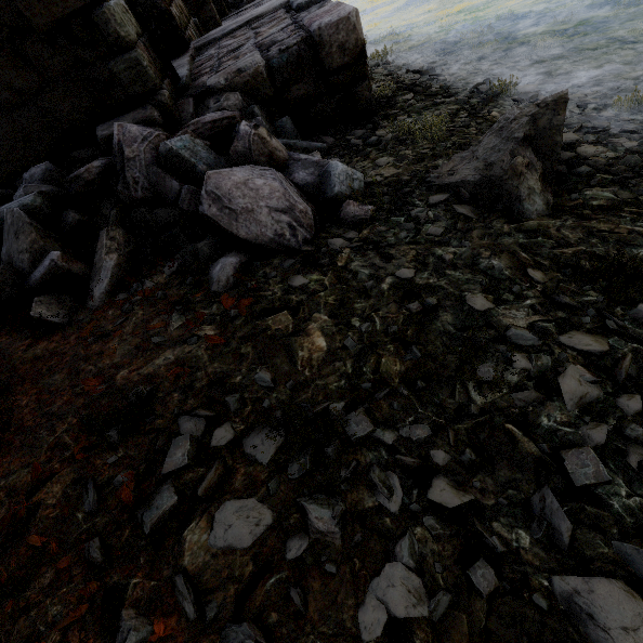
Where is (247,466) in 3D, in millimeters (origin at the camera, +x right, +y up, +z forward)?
(-323, -626, 1510)

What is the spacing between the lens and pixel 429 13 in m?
10.9

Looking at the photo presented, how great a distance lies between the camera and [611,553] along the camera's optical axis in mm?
1134

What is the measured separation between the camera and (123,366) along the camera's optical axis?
2.04 meters

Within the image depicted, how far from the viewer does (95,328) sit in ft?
7.66

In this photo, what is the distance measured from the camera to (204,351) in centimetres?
205

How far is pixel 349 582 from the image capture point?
1.18 metres

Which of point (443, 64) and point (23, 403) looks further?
point (443, 64)

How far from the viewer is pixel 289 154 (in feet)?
11.2

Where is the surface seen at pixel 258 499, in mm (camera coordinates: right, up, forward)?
(-256, -716, 1403)

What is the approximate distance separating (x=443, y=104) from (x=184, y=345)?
4.74 m

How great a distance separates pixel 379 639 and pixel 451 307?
1.52 metres

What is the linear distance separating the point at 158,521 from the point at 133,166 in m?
2.98

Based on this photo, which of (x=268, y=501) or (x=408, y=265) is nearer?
(x=268, y=501)

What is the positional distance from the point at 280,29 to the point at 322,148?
210 cm

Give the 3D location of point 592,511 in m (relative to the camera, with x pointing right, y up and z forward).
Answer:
(0.94, -0.66, 1.22)

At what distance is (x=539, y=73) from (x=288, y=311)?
215 inches

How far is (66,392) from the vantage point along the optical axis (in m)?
1.95

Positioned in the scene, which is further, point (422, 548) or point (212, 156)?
point (212, 156)

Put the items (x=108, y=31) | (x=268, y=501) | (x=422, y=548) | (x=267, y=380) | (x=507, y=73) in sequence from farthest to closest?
(x=507, y=73)
(x=108, y=31)
(x=267, y=380)
(x=268, y=501)
(x=422, y=548)

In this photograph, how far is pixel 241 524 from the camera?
4.34 ft

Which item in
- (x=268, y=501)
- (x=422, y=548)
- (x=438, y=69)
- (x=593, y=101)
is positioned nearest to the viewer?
(x=422, y=548)

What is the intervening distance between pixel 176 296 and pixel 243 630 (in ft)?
6.48
